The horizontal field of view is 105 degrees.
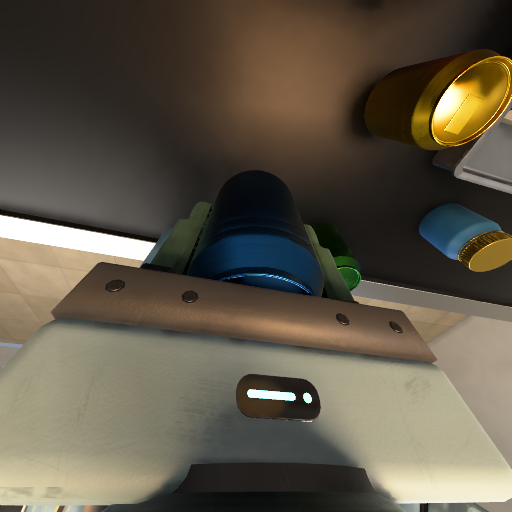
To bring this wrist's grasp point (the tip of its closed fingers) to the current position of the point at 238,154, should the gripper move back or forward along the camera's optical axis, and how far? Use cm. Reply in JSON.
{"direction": "forward", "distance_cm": 12.7}

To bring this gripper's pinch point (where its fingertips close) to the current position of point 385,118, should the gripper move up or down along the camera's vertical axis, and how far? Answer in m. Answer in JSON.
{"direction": "up", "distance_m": 0.118}

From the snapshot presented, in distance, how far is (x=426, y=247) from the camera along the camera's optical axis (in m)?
0.380

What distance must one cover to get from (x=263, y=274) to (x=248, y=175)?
3.73 inches

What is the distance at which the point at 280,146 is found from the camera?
10.70 inches

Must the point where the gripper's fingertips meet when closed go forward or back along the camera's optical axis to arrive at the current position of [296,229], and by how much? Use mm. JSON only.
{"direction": "back", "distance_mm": 61}

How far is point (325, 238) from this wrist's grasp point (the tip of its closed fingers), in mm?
179

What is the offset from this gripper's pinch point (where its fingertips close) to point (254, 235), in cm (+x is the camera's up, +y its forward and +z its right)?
(-1.6, -7.6, 0.1)

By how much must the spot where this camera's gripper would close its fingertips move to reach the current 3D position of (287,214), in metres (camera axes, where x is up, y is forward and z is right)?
(-0.003, -0.052, 0.017)

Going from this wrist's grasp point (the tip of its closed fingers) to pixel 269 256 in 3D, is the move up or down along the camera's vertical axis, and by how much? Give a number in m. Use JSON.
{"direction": "down", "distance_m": 0.024}

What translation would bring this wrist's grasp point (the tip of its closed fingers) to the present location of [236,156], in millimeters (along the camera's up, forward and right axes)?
(118, 128, -27)

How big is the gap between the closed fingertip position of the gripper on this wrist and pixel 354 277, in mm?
184

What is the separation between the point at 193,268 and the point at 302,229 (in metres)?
0.055

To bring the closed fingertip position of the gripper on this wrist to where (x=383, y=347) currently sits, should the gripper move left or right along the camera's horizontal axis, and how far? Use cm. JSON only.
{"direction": "right", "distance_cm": 4.1}

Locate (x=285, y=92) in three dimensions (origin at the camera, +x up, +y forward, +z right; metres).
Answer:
(0.197, 0.236, 0.036)

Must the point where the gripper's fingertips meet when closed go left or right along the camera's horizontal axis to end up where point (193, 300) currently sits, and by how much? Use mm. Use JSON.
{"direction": "left", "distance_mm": 17}

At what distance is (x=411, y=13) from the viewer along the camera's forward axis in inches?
7.85

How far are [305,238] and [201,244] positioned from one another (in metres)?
0.048

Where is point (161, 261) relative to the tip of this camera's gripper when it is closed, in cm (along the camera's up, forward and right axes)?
(-2.6, -6.7, -3.9)

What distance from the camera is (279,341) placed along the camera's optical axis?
55 millimetres
